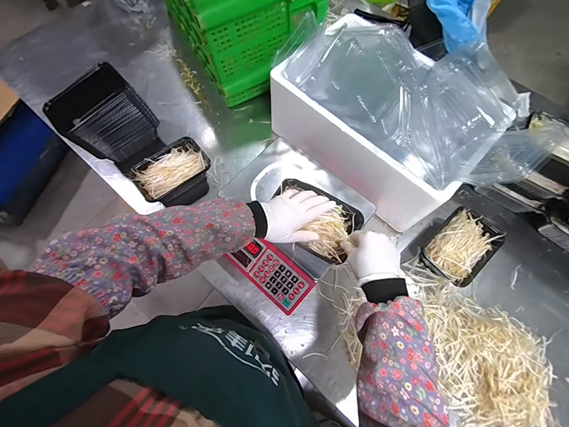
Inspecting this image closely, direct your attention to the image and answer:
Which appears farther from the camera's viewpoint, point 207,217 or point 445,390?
point 445,390

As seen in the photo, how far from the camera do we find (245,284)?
64.1 centimetres

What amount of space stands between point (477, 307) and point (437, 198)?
1.024 ft

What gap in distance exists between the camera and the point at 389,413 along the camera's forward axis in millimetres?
312

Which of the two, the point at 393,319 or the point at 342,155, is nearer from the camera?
the point at 393,319

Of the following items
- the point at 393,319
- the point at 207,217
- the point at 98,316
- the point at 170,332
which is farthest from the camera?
the point at 207,217

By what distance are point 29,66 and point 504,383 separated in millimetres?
1546

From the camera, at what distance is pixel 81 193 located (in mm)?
1568

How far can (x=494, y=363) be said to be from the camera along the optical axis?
21.45 inches

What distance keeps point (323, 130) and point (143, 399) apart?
0.61 m

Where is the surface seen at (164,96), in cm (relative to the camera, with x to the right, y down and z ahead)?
(-38.0, -36.9, 84.5)

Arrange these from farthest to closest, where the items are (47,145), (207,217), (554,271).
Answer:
(47,145), (554,271), (207,217)

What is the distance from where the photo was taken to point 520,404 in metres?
0.51

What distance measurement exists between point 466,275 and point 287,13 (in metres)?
0.75

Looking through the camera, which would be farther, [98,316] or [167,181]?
[167,181]

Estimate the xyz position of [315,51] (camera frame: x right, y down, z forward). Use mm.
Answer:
(74, -389, 643)

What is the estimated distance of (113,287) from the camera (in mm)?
301

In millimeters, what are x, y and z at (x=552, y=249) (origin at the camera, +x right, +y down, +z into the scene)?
(687, 93, 686)

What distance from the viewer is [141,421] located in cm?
21.9

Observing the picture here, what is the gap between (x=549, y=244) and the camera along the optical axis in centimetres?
69.1

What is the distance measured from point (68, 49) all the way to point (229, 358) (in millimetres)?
1142

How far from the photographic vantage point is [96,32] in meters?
0.96

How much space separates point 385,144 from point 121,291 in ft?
1.69
